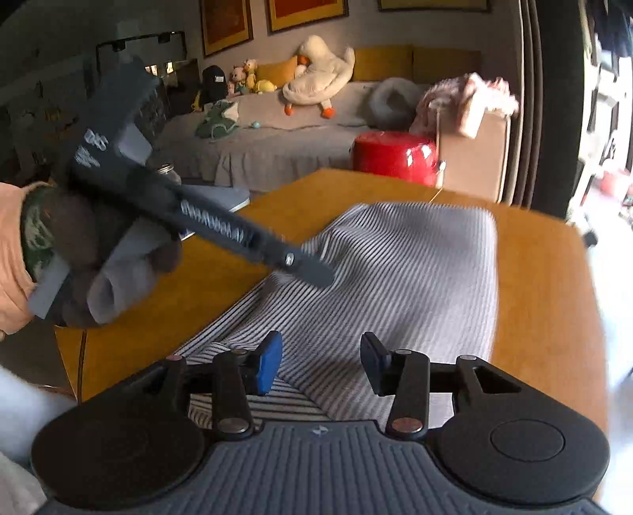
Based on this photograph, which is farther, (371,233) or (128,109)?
(371,233)

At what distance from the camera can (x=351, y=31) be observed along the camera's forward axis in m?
1.444

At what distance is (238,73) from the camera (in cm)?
206.4

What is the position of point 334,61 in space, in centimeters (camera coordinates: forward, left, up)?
(154.6, -9.4, 131.9)

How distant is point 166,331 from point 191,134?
2.243 meters

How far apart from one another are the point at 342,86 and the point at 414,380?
1.830 m

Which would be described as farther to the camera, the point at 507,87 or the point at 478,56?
the point at 478,56

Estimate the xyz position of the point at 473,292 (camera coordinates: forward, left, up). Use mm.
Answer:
(208, -119, -19)

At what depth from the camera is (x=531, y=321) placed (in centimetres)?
22.4

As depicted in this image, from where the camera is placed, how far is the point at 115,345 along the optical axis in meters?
0.243

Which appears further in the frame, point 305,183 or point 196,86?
point 196,86

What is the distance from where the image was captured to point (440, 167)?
71.6cm

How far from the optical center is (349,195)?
0.494 m

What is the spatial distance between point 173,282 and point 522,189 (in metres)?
1.165

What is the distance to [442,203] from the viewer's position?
44.7 centimetres

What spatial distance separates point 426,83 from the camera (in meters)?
1.347

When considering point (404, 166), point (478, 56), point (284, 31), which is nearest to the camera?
point (404, 166)

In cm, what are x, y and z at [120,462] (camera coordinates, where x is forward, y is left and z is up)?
(3.8, 3.9, -3.8)

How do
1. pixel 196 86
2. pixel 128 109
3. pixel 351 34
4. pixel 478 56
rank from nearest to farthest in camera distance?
pixel 128 109 → pixel 478 56 → pixel 351 34 → pixel 196 86

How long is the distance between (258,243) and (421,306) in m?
0.115

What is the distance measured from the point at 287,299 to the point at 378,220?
0.137 m

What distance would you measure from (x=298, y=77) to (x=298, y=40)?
39.3cm

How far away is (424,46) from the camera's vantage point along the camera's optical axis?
49.74 inches
